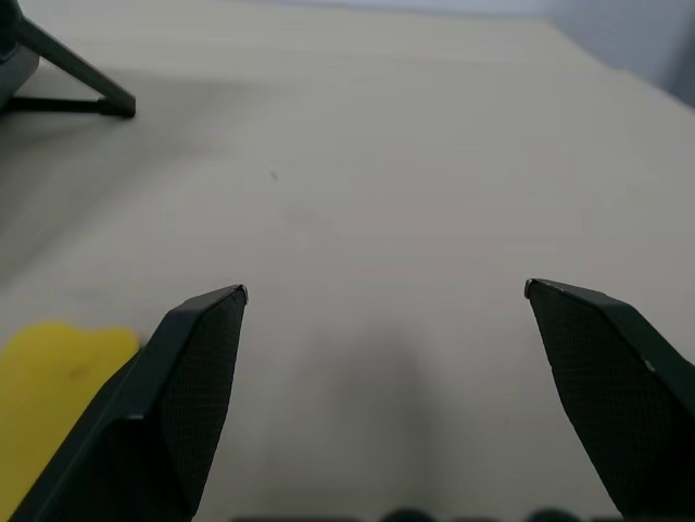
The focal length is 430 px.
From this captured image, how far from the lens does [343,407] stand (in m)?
0.121

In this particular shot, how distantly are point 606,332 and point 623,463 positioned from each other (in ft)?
0.070

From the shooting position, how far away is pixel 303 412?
11.6 cm

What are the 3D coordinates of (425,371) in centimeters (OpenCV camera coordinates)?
(2.6, 3.4, 13.3)

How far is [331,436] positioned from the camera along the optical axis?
0.373 feet

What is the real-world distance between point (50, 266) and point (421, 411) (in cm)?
14.2

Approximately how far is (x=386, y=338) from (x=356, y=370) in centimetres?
1.6

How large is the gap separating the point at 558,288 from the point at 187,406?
75mm

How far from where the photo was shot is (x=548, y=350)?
94mm

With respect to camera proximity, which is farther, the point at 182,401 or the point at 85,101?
the point at 85,101

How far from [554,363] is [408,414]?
0.046 meters

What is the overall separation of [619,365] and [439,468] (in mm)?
60

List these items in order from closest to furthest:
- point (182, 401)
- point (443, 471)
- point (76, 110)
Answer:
point (182, 401), point (443, 471), point (76, 110)

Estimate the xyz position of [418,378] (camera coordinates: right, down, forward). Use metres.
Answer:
(0.023, 0.036, 0.131)

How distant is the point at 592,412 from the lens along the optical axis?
0.252 feet

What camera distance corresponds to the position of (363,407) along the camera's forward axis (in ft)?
0.400

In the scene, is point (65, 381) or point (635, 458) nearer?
point (635, 458)

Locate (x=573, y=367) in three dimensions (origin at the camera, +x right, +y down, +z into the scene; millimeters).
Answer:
(45, 21, 83)

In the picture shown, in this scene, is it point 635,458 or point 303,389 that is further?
point 303,389

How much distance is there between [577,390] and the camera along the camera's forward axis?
3.21 inches

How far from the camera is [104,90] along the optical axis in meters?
0.221

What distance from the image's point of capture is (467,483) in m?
0.108

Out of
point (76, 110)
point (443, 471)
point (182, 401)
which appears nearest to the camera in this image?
point (182, 401)
